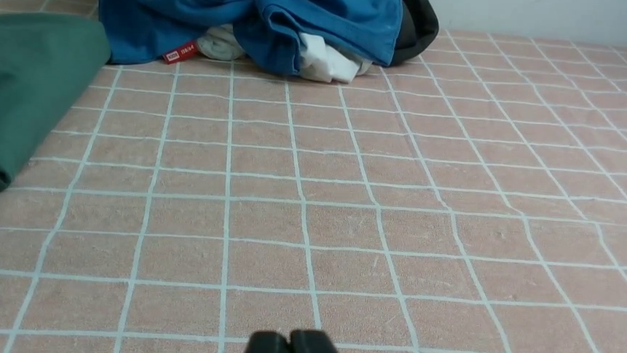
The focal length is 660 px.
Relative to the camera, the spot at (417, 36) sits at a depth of 64.9 cm.
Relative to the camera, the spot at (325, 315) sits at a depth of 34.4 cm.
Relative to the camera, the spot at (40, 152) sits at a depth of 43.3 cm.
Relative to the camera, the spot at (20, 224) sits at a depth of 36.8 cm.
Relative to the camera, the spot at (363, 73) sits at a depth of 62.2 cm.
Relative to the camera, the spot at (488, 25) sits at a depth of 77.3 cm.
